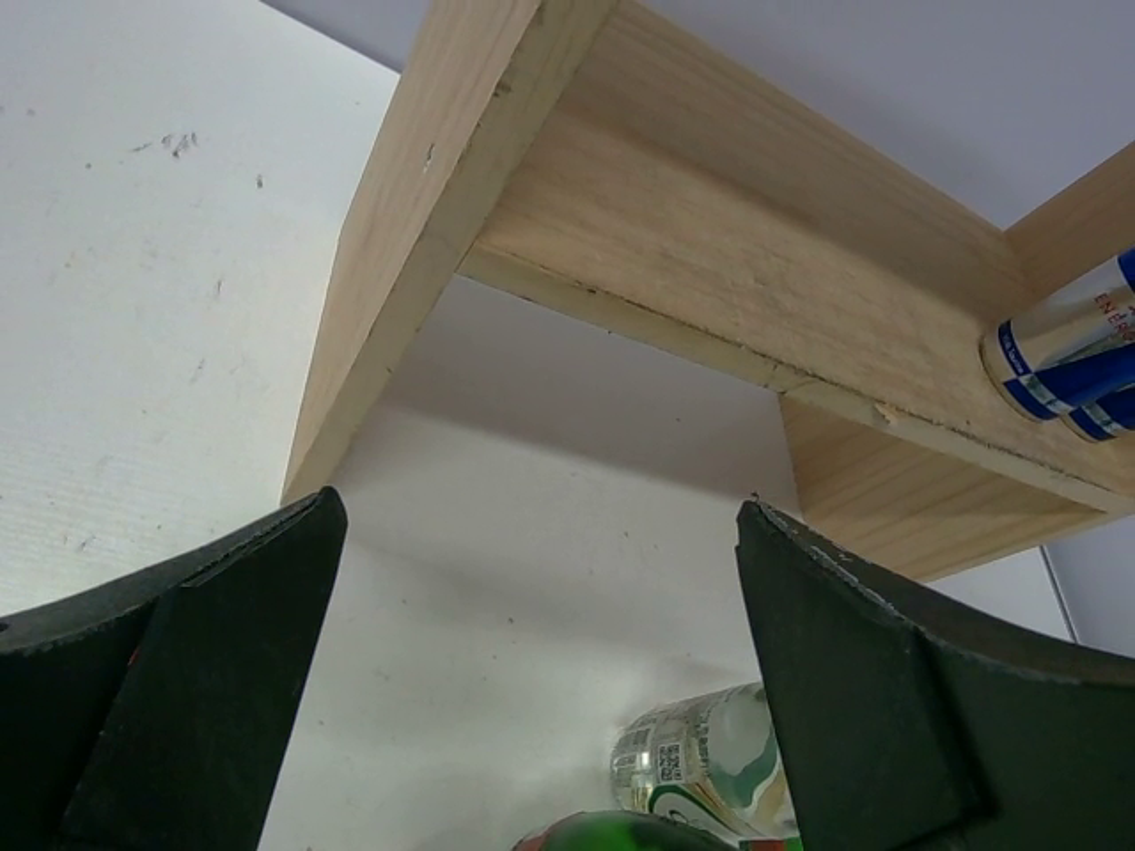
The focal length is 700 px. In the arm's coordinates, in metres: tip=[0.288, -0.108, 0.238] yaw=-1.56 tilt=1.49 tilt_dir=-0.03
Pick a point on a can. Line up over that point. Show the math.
Can: at (1057, 355)
Where the gripper would land: (293, 708)
Gap right in the image ≈ 0.246 m
Gap up in the image ≈ 0.136 m
Image right, in the arm's axes = (cos(yaw), sin(yaw)) = (cos(-1.56), sin(-1.56)) = (0.011, -1.000)
Image up, in the arm's axes = (-sin(yaw), cos(yaw)) = (1.000, 0.011)
Move = gap right × image right + gap up × image up = 0.246 × (0.011, -1.000) + 0.136 × (1.000, 0.011) = (0.139, -0.245) m
Goal = tip + move = (0.288, -0.108) + (0.139, -0.245) = (0.427, -0.353) m
Length of the move = √(0.139² + (-0.245)²) = 0.282 m
Already lined up (within 0.02 m)? 0.282 ≥ 0.02, so no
